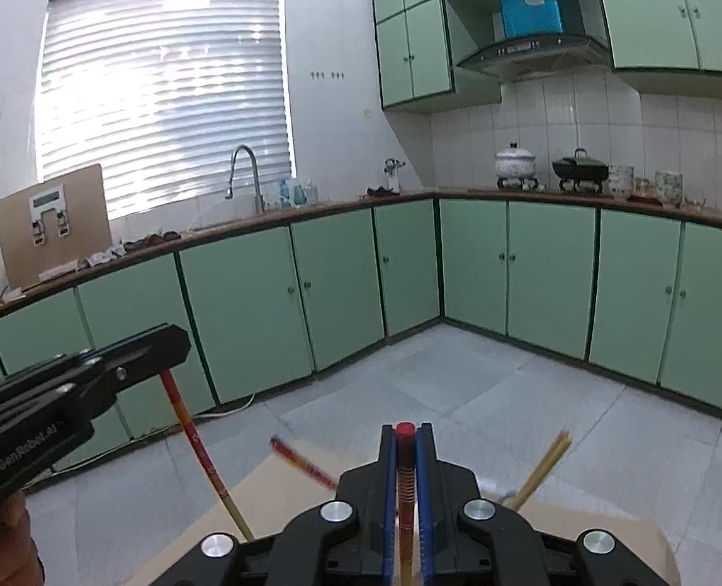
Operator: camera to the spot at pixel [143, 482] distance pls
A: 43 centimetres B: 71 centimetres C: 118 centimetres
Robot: C
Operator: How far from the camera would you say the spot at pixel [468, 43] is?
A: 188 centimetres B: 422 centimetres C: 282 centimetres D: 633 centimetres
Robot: A
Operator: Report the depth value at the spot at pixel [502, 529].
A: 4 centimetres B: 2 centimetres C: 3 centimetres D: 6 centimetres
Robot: D
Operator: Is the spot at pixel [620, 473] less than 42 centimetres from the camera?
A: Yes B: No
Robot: B
